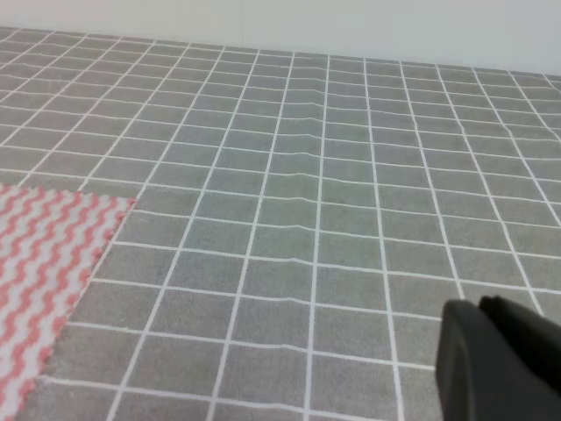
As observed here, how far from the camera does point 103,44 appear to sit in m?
0.707

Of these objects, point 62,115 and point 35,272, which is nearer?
point 35,272

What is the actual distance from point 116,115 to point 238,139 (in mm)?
131

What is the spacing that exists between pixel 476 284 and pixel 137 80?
440mm

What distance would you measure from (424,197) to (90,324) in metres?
0.276

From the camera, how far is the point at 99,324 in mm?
306

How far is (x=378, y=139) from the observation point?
0.522 meters

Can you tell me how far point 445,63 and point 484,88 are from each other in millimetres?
78

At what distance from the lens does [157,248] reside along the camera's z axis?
0.365m

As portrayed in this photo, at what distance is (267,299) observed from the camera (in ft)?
1.083

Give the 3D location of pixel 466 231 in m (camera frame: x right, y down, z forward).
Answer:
(0.147, 0.004, 0.402)

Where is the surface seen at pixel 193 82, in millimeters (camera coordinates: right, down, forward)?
(-89, -165, 618)

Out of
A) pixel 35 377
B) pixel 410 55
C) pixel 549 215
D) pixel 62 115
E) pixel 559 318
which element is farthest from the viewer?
pixel 410 55

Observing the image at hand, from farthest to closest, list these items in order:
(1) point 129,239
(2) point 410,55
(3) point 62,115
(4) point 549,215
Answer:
(2) point 410,55 → (3) point 62,115 → (4) point 549,215 → (1) point 129,239

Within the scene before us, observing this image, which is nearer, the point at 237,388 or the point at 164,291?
the point at 237,388

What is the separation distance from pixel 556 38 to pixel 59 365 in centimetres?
68.2

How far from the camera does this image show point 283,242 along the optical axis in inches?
14.88

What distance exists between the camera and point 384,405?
0.894ft

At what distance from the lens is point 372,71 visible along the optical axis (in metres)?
0.676

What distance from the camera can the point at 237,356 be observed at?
0.292m

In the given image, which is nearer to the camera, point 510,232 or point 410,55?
point 510,232

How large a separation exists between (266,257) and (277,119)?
225 mm

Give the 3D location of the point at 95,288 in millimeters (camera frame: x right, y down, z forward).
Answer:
(-107, 38, 330)
